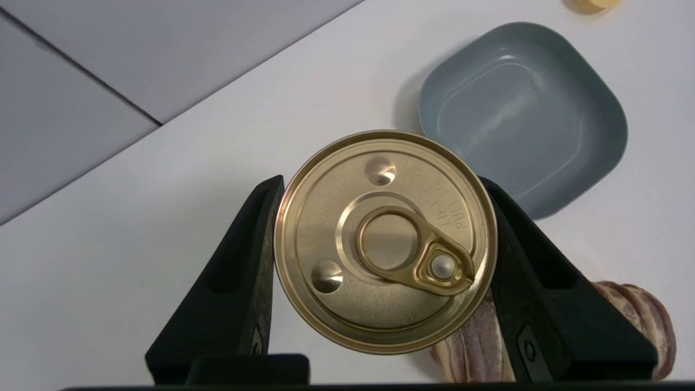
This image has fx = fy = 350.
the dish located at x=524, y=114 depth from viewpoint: 27.7 centimetres
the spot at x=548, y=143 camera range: 27.0 centimetres
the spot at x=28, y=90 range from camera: 17.9 centimetres
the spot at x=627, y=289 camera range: 23.4 centimetres
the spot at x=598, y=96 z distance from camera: 26.4 centimetres
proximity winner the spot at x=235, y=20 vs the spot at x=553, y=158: The spot at x=235, y=20
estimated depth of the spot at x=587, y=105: 26.9 centimetres
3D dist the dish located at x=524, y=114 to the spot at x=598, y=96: 5.4 centimetres
